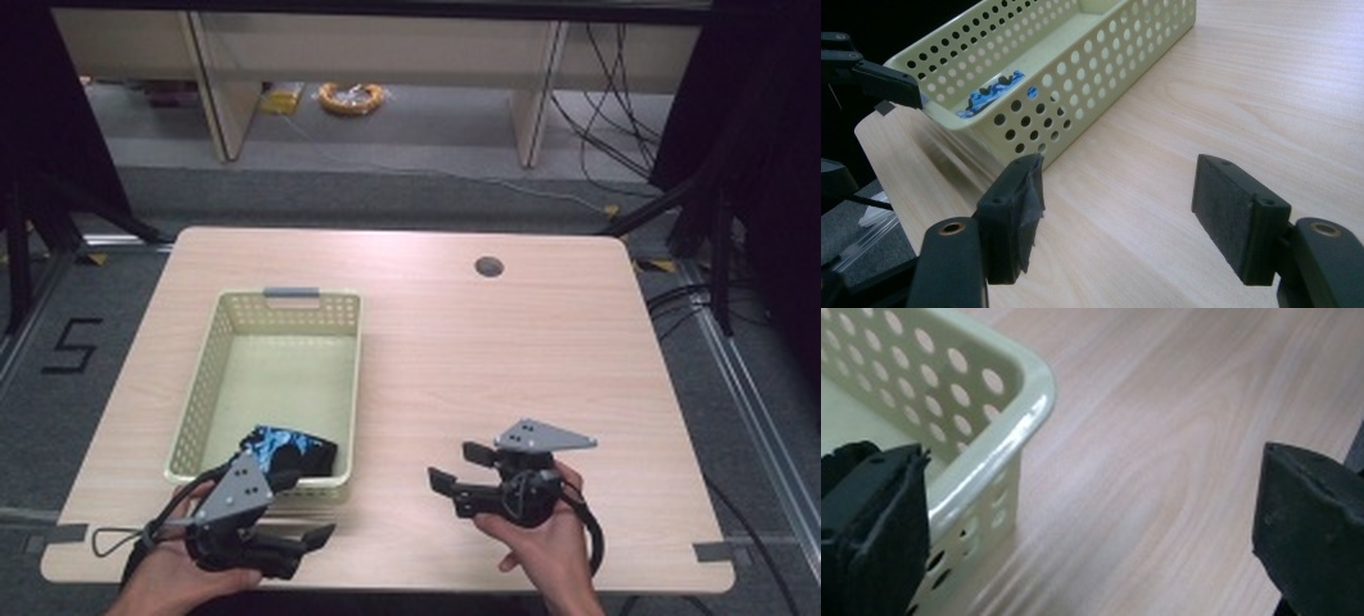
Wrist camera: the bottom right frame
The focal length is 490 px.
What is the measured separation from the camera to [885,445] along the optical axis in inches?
8.35

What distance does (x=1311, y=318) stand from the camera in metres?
0.306

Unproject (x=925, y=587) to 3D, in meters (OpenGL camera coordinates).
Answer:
(-0.053, -0.039, -0.151)

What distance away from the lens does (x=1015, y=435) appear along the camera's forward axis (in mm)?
122

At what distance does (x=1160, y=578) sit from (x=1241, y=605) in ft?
0.103

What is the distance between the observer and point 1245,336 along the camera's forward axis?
0.289 metres

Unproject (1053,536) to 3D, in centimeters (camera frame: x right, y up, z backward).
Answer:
(-1.6, -3.0, -20.0)

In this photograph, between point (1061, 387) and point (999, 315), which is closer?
point (1061, 387)

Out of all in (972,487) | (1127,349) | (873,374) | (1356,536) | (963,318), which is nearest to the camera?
(1356,536)

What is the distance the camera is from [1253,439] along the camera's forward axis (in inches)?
9.55

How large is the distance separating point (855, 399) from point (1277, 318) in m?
0.246

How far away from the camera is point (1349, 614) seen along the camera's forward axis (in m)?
0.074

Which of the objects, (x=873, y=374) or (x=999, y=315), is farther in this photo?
(x=999, y=315)

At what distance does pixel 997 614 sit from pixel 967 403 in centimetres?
7.7

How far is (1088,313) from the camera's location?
0.286 metres

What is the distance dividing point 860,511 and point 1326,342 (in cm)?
29.3

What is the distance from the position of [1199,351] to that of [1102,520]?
4.87 inches

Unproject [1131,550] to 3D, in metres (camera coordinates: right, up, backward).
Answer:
(0.015, -0.035, -0.201)

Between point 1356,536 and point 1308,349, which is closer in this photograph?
point 1356,536

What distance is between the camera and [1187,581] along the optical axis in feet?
0.642

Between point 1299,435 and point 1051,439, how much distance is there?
0.123m

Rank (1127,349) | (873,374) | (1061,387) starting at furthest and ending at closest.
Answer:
1. (1127,349)
2. (1061,387)
3. (873,374)

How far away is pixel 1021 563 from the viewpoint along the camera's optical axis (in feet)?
0.627
